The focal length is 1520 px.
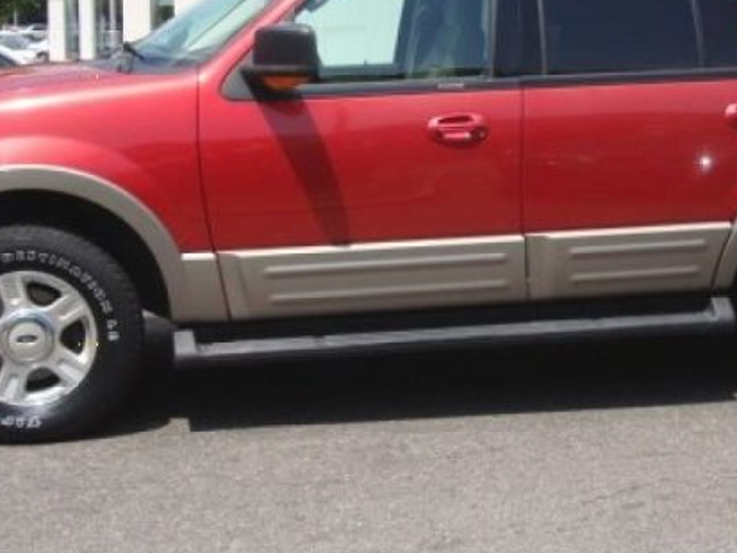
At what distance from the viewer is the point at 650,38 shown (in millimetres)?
5889

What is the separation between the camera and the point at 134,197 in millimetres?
5488

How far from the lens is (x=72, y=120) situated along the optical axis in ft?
17.9

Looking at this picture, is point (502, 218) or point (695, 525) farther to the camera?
point (502, 218)

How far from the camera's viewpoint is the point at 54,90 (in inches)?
219

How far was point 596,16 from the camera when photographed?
231 inches

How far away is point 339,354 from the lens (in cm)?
566

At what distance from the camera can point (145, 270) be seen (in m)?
5.82

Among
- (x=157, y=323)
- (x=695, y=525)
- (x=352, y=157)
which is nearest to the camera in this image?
(x=695, y=525)

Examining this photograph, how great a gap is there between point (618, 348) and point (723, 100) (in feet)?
5.38

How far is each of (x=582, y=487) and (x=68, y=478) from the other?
5.76 feet

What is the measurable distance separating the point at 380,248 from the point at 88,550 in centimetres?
167

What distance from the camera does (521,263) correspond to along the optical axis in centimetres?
578

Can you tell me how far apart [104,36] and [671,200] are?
22158 mm

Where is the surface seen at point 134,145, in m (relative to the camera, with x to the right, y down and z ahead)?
(-0.84, -0.47, 5.48)

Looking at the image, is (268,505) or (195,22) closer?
(268,505)

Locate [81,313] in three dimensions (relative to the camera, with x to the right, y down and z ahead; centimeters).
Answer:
(-105, 13, 558)

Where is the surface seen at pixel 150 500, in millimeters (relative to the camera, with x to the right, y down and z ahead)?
(-712, 734, 5017)

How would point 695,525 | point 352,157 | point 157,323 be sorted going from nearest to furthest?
point 695,525 → point 352,157 → point 157,323

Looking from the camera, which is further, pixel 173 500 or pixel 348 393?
pixel 348 393

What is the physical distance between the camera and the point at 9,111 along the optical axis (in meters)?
5.46

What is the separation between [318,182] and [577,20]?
122 centimetres

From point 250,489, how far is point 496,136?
5.30 ft
